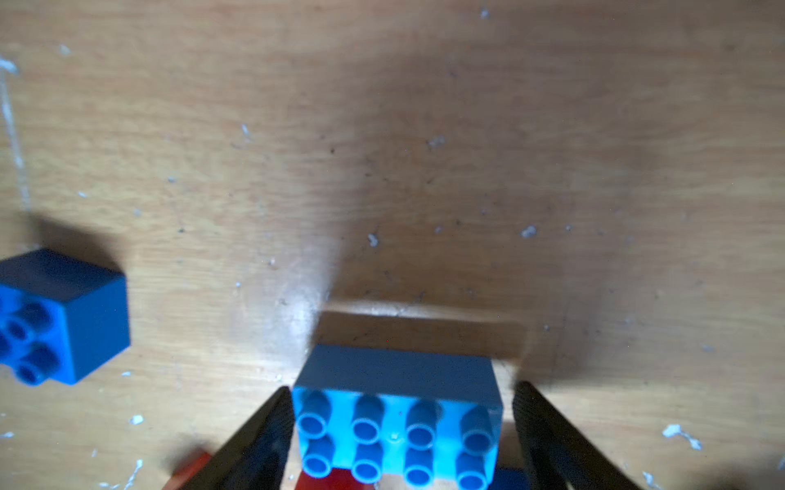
(1) What's the camera depth reading for the light blue long brick near 399,433?
Solution: 8.5 cm
